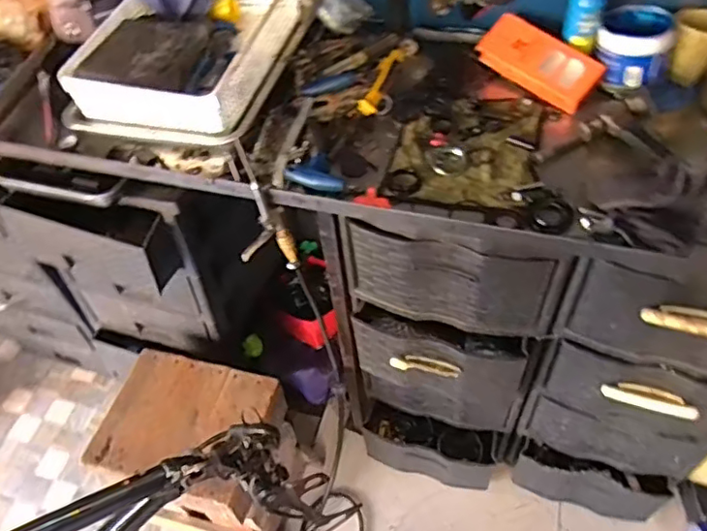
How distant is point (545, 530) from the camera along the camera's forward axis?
1.302 meters

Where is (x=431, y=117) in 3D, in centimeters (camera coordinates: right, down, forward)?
(12.0, -22.7, 91.4)

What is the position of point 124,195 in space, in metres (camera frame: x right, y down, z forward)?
(-0.379, -0.116, 0.983)

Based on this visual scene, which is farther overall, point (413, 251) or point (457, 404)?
point (457, 404)

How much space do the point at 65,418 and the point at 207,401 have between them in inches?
25.90

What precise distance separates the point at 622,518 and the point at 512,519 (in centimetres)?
22.7

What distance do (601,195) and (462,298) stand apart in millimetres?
265

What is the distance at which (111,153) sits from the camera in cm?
92.4

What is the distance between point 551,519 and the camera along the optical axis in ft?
4.300

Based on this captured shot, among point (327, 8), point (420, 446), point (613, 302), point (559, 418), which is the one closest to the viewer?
point (613, 302)

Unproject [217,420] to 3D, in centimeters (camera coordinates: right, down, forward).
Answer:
(-25.6, 29.1, 111.8)

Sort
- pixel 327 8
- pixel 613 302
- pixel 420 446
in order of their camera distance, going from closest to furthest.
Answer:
1. pixel 613 302
2. pixel 327 8
3. pixel 420 446

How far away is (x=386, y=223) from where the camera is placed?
0.832 m

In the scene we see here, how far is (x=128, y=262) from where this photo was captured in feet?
3.417

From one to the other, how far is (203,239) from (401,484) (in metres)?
0.722

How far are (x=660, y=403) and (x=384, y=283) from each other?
18.58 inches

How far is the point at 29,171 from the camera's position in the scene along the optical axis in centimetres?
101.4

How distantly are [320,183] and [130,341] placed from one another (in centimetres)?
82.8

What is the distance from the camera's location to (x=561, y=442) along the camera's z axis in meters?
1.201

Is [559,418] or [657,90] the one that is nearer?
[657,90]

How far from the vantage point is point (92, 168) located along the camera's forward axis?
91.0 cm

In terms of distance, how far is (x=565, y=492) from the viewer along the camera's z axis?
128.9 cm

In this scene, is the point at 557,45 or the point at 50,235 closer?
the point at 557,45
